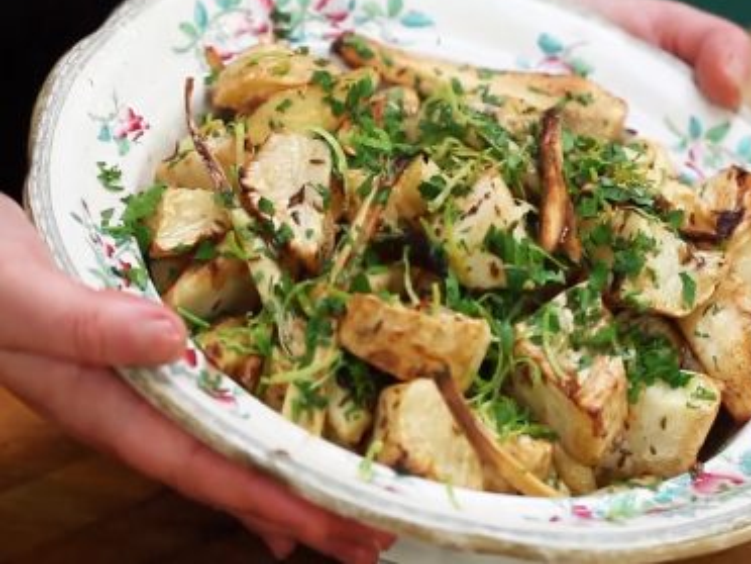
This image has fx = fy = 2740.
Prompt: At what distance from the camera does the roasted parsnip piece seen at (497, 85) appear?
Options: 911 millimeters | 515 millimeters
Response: 911 millimeters

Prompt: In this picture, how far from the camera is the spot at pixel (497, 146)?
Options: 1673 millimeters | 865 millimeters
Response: 865 millimeters

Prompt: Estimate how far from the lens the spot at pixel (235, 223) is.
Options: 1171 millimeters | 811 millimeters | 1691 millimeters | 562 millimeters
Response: 811 millimeters

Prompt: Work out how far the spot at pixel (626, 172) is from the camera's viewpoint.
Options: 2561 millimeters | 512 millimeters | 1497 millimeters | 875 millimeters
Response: 875 millimeters

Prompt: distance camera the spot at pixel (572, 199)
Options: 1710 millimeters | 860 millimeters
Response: 860 millimeters

